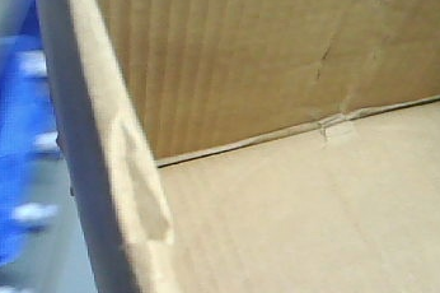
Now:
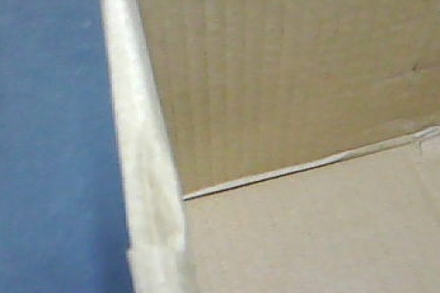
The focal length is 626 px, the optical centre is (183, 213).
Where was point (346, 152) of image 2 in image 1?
[254, 136]
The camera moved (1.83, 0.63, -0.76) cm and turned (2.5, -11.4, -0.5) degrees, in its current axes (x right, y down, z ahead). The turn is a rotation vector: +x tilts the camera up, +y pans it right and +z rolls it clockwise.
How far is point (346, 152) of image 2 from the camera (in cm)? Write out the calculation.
Match in image 1: (254, 136)
Lens distortion: small
Corrected for the turn = (254, 136) rotated by (-2.5, 11.4, 0.5) degrees = (385, 162)
Shift in x = 385 - 346 = 39 px
Pixels from centre = 385 - 183 = 202 px
Depth = (focal length · move right - pixels from centre · move ahead) / shift = (626 · 1.83 - 202 · (-0.76)) / 39 = (1145.58 - (-153.52)) / 39 = 1299.1 / 39 = 33.3 cm
